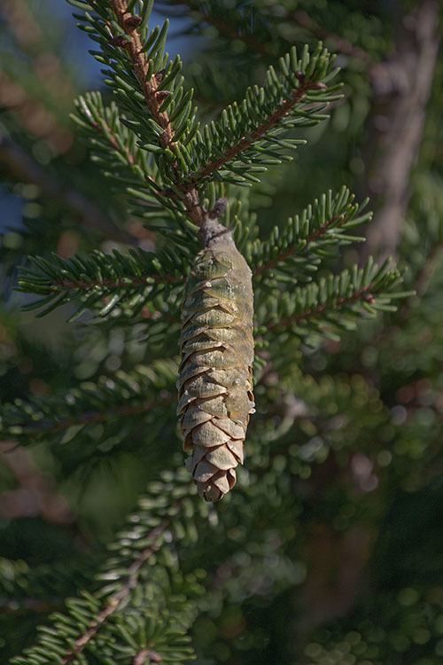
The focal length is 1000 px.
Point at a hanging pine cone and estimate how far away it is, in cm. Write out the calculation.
Location: (217, 360)
Opposite edges: (212, 498), (220, 224)
Apparent size = sqrt((220 - 212)^2 + (498 - 224)^2) = 274 px
Real size: about 10.2 cm
Depth = focal length * real size / apparent size = 1000 * 10.2 / 274 = 37.2 cm
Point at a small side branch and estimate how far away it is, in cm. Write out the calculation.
Location: (256, 132)
Opposite edges: (183, 187), (323, 84)
Apparent size = sqrt((323 - 183)^2 + (187 - 84)^2) = 174 px
Real size: about 6.2 cm
Depth = focal length * real size / apparent size = 1000 * 6.2 / 174 = 35.6 cm
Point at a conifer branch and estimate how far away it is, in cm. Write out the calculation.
Location: (331, 300)
Opposite edges: (257, 317), (400, 282)
Apparent size = sqrt((400 - 257)^2 + (317 - 282)^2) = 147 px
Real size: about 6.6 cm
Depth = focal length * real size / apparent size = 1000 * 6.6 / 147 = 44.9 cm
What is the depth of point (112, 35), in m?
0.349
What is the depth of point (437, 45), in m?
0.596
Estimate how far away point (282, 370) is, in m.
0.491
